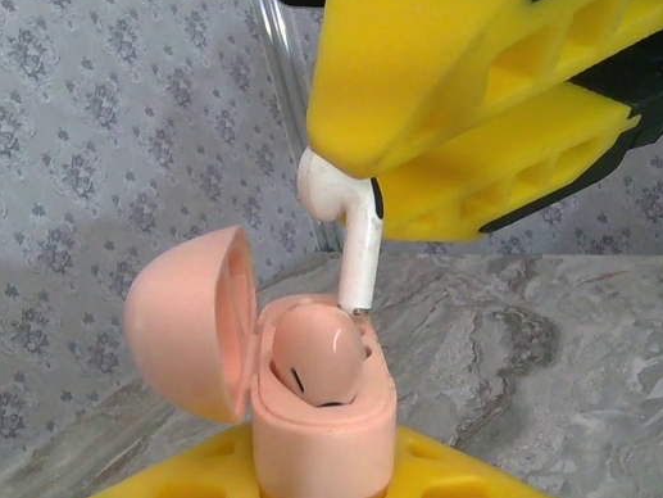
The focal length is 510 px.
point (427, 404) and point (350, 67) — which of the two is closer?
point (350, 67)

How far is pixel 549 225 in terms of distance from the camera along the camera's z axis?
678 mm

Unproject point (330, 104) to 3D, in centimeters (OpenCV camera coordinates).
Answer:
(0.0, -2.4, 8.3)

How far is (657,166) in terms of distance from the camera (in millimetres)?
583

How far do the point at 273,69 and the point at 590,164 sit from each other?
73.4cm

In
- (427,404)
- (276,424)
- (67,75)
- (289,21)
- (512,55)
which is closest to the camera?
(276,424)

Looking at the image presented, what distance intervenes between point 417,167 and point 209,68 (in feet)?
2.17

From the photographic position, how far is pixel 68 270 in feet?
1.76

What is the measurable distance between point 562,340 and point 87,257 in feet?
1.62

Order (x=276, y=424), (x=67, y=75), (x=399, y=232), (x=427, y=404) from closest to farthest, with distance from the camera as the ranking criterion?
(x=276, y=424), (x=399, y=232), (x=427, y=404), (x=67, y=75)

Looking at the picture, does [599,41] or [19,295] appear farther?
[19,295]

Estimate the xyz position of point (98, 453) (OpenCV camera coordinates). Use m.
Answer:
(-0.215, 0.189, 0.445)

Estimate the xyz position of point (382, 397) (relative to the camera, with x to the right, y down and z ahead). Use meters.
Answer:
(0.007, 0.019, 0.065)

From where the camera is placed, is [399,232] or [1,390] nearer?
[399,232]

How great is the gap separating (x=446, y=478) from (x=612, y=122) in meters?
0.08

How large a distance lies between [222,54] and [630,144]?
683 mm

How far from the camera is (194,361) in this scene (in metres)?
0.07

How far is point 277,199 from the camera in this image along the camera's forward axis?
2.629 ft

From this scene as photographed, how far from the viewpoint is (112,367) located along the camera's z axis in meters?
0.57

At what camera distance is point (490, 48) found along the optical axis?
73 mm

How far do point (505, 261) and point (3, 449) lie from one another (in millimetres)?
587

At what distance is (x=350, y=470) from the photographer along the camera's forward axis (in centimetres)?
6.2

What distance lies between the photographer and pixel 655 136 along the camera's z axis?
122 mm
